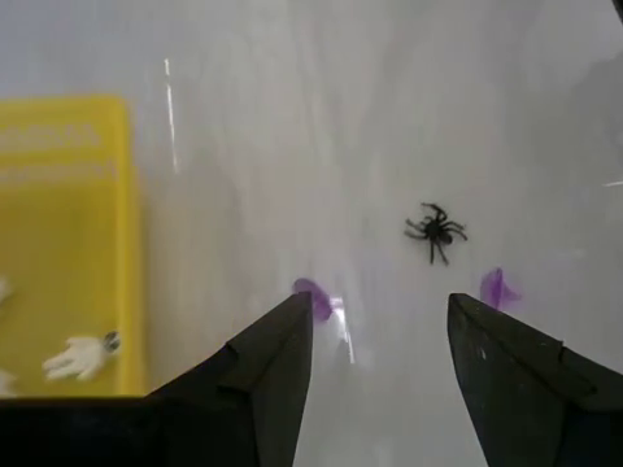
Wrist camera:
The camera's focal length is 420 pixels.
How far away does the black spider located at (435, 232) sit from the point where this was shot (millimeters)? Approx. 225 millimeters.
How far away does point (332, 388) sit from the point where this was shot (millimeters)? Approx. 200 millimeters.
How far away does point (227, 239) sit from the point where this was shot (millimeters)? Approx. 218 millimeters.
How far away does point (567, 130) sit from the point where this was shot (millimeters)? Approx. 250 millimeters.
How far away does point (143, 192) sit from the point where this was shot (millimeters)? Approx. 222 millimeters.
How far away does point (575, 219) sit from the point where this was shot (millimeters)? Approx. 233 millimeters.
